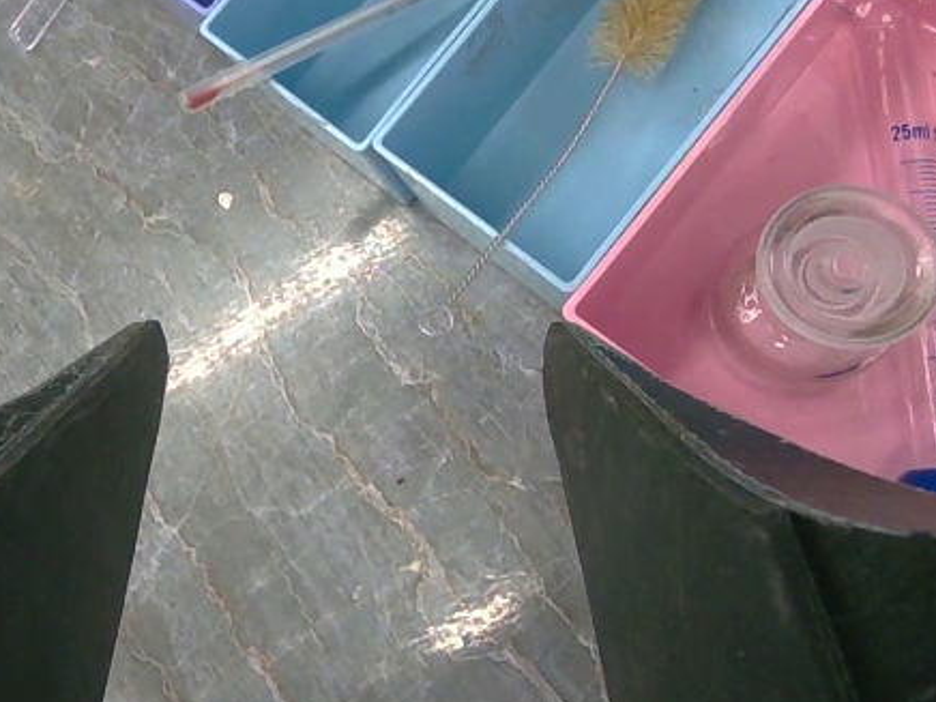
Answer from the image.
Question: Nudging the brush at (647,18) so it sits nearer the image's vertical centre line means moving it which way, right or left?
Answer: Left.

Question: To grab the brush at (647,18), should the operator jog the gripper to the right or left, as seen in the camera image?
Answer: Right.

